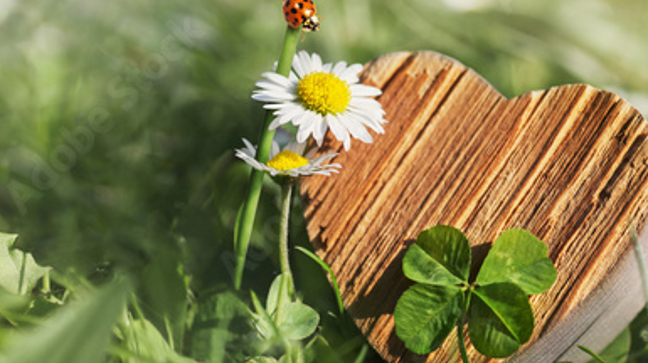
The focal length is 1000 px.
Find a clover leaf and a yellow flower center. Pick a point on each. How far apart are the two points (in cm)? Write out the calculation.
Clover leaf: at (468, 298), depth ≈ 16.4 cm
Yellow flower center: at (324, 93), depth ≈ 17.2 cm
Offset in the image plane ≈ 4.2 cm
Depth offset = 17.2 - 16.4 = 0.8 cm
Distance = √(offset in the image plane² + depth offset²) = √(4.2² + 0.8²) = 4.3 cm
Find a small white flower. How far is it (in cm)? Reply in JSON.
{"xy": [322, 99], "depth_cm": 17.2}
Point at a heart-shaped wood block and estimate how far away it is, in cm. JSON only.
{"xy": [490, 194], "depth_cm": 17.3}
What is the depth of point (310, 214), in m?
0.181
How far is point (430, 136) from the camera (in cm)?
18.2
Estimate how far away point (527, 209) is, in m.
0.170
